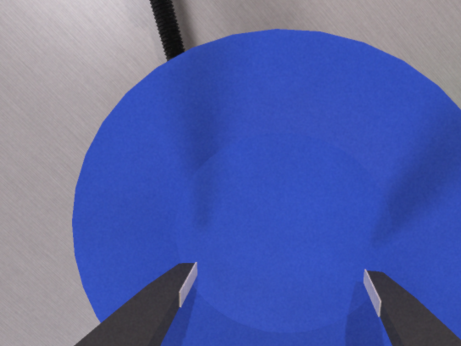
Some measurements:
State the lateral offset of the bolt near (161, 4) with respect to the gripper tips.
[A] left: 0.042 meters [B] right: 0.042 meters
A

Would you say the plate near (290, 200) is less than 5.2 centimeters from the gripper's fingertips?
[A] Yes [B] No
A

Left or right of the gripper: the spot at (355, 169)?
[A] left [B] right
B

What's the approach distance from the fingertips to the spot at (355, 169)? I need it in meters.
0.005 meters

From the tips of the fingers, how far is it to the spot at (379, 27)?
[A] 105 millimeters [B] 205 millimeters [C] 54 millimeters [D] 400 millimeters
A

